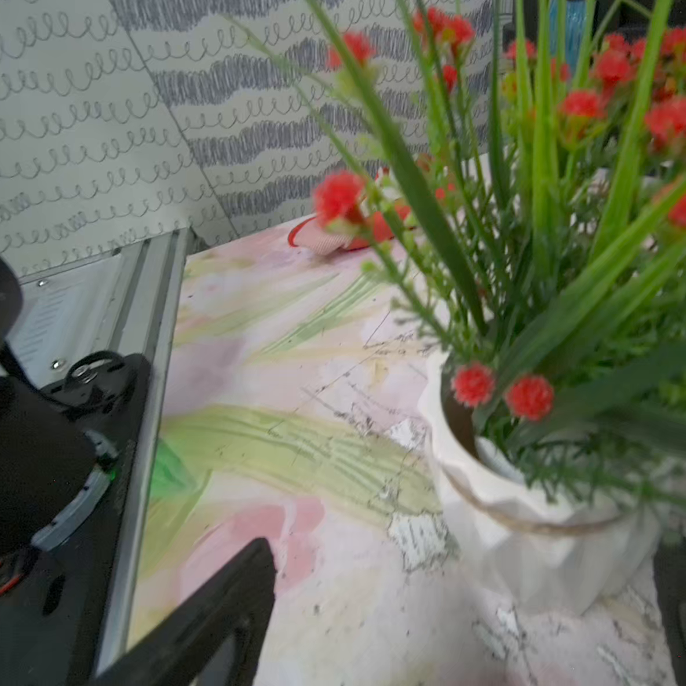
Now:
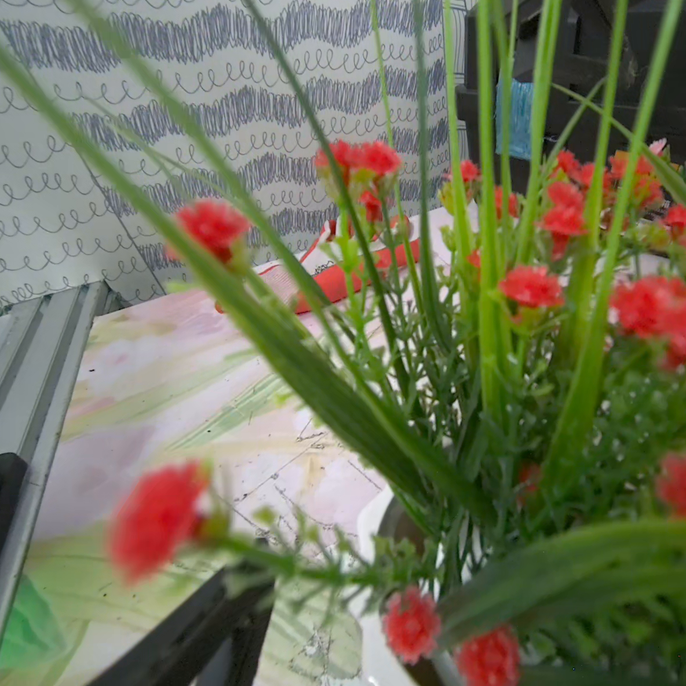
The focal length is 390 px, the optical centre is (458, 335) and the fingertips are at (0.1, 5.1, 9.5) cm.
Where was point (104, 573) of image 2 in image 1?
[218, 439]
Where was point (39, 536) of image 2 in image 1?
[166, 413]
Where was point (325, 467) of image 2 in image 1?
[388, 368]
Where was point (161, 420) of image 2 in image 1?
[250, 333]
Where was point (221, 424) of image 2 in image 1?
[299, 335]
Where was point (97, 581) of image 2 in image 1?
[213, 444]
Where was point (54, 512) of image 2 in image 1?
[175, 397]
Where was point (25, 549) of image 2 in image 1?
[158, 422]
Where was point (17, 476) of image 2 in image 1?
[145, 371]
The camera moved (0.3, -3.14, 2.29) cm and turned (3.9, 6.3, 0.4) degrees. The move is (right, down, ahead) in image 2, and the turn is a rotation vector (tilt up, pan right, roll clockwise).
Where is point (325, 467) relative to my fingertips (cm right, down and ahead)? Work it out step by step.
Match in image 1: (388, 368)
Lens distortion: small, but non-square pixels can throw off triangulation
Depth by eye: about 21.3 cm
Right of the camera: about -7.3 cm
Down from the camera: about 6.7 cm
Offset = (right, down, depth) - fingertips = (-7.3, 6.7, 21.3) - (0.1, 5.1, 9.5) = (-7.4, 1.6, 11.8) cm
Between the fingers? no
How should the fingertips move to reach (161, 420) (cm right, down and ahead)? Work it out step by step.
Match in image 1: (250, 333)
Lens distortion: small, but non-square pixels can throw off triangulation
Depth by eye: about 24.3 cm
Right of the camera: about -18.6 cm
Down from the camera: about 5.0 cm
Offset = (right, down, depth) - fingertips = (-18.6, 5.0, 24.3) - (0.1, 5.1, 9.5) = (-18.7, -0.1, 14.8) cm
Between the fingers? no
